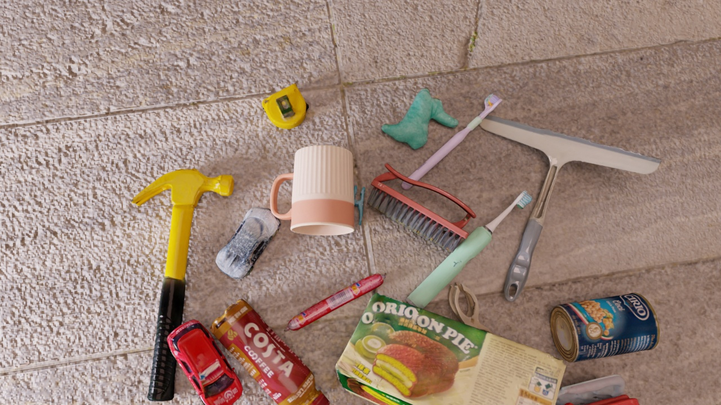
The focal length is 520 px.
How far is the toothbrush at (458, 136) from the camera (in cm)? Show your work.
Opposite edges: (497, 96), (405, 189)
True size across the line of sight ≈ 18.7 cm
Apparent size = √((497 − 405)² + (189 − 96)²) = 131 px
Distance from the camera = focal length × true size / apparent size = 520 × 18.7 / 131 = 74.2 cm
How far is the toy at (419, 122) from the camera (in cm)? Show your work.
Opposite edges: (397, 141), (440, 101)
True size across the line of sight ≈ 8.5 cm
Apparent size = √((440 − 397)² + (141 − 101)²) = 59 px
Distance from the camera = focal length × true size / apparent size = 520 × 8.5 / 59 = 74.9 cm
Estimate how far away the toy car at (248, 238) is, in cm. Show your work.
Opposite edges: (270, 210), (226, 274)
True size across the line of sight ≈ 10.4 cm
Apparent size = √((270 − 226)² + (274 − 210)²) = 78 px
Distance from the camera = focal length × true size / apparent size = 520 × 10.4 / 78 = 69.3 cm
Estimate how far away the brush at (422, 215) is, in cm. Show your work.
Opposite edges: (372, 180), (468, 233)
True size across the line of sight ≈ 14.9 cm
Apparent size = √((468 − 372)² + (233 − 180)²) = 110 px
Distance from the camera = focal length × true size / apparent size = 520 × 14.9 / 110 = 70.4 cm
